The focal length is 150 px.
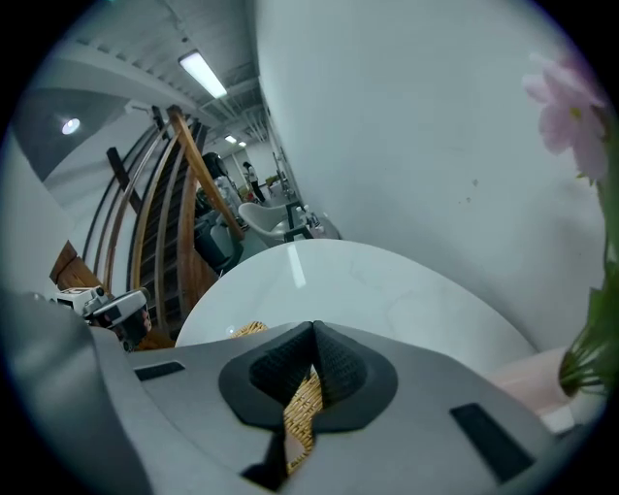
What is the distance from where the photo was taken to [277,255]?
408 millimetres

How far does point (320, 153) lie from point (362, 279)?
2.349 feet

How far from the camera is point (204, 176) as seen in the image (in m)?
1.802

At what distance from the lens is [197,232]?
1.488 meters

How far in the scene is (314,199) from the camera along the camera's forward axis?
4.531 ft

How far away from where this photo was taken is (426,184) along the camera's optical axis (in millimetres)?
215

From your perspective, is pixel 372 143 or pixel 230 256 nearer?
pixel 372 143

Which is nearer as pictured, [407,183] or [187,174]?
[407,183]

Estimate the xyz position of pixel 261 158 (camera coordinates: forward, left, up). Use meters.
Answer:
(4.257, 1.565, 2.885)

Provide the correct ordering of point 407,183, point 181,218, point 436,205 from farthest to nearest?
point 181,218
point 407,183
point 436,205

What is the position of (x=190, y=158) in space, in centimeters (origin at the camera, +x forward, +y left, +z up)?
(160.5, 172.0, 128.5)

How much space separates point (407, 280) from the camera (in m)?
0.230

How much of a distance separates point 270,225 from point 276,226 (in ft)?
0.241

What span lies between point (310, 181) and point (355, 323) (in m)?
1.233

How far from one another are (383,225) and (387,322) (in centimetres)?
31.3

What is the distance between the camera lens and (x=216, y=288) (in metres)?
0.378

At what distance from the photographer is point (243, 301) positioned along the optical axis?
1.031 ft

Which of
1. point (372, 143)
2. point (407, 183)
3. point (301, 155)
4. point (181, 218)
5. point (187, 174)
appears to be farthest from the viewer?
point (187, 174)

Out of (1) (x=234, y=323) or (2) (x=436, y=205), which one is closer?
(2) (x=436, y=205)

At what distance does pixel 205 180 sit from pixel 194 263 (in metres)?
1.343

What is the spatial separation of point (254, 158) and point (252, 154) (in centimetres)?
14.0

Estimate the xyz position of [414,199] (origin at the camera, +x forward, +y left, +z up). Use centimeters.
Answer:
(25.9, -21.8, 10.0)

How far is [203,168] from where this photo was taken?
5.809 feet
